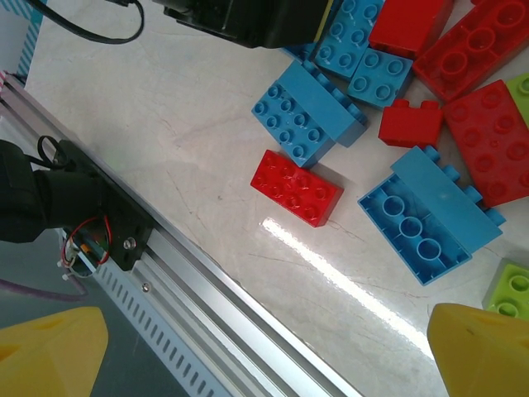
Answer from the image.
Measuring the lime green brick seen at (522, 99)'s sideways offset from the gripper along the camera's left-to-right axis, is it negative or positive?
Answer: positive
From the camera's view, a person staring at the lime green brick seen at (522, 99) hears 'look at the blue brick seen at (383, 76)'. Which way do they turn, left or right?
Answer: left
